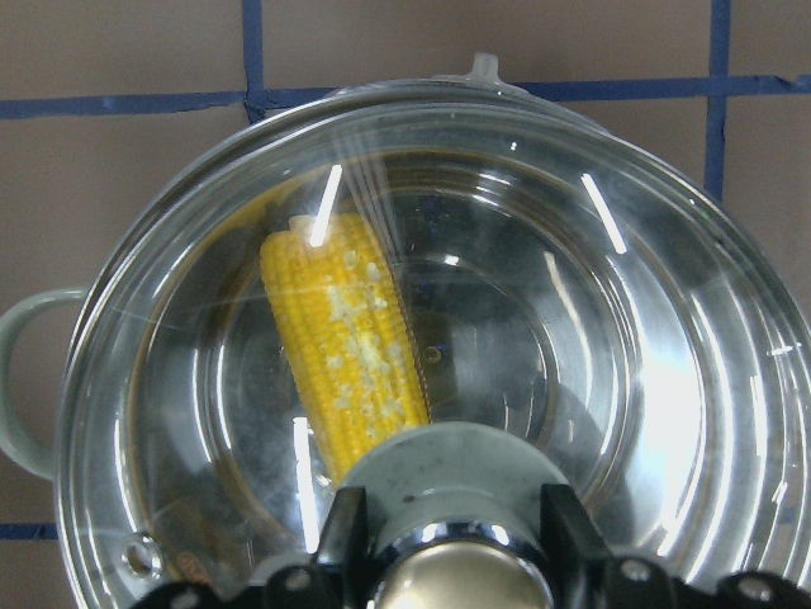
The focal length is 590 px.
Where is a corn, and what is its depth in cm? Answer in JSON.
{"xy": [344, 343], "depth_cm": 23.0}
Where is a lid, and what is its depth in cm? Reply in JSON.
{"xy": [635, 329], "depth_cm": 24.7}
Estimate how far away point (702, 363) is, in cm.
21.8
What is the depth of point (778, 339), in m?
0.20
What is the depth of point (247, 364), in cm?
24.7
